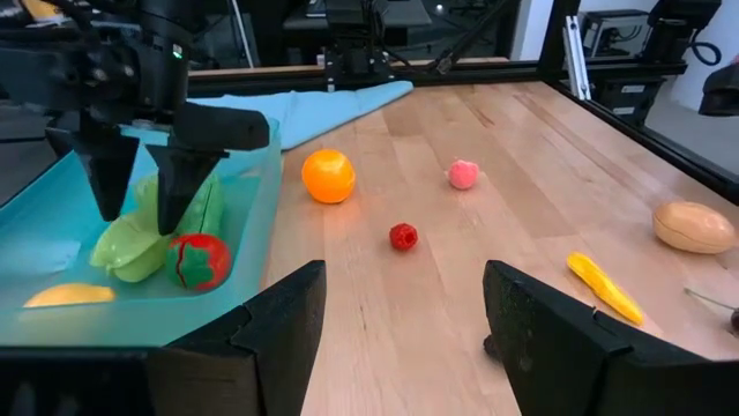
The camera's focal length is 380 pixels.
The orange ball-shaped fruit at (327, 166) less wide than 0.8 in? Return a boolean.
false
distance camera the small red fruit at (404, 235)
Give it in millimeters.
It's roughly 324 mm from the lens.
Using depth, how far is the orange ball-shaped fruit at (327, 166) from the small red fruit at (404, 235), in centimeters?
Best guess: 10.8 cm.
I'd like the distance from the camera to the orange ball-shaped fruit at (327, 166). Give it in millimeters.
The depth is 371 mm.
